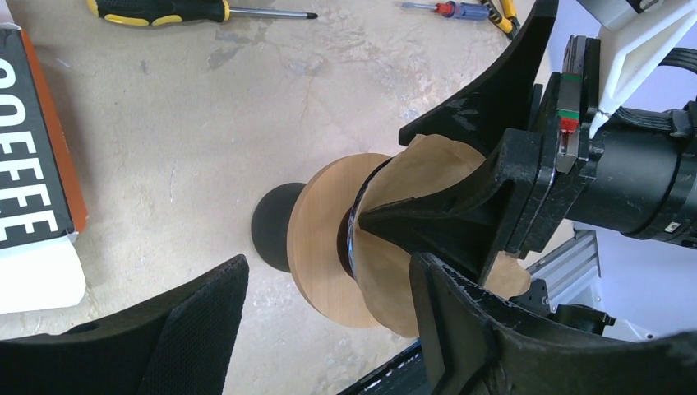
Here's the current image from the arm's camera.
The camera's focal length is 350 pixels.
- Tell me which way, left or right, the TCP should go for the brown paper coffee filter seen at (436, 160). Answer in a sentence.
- To grasp the brown paper coffee filter seen at (436, 160), the jaws have to slide right.
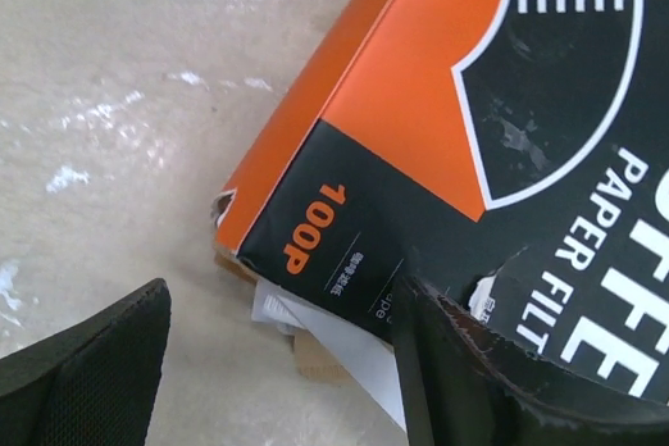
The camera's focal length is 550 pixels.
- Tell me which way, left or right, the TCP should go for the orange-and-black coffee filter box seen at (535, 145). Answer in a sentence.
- To grasp the orange-and-black coffee filter box seen at (535, 145), the jaws have to slide right.
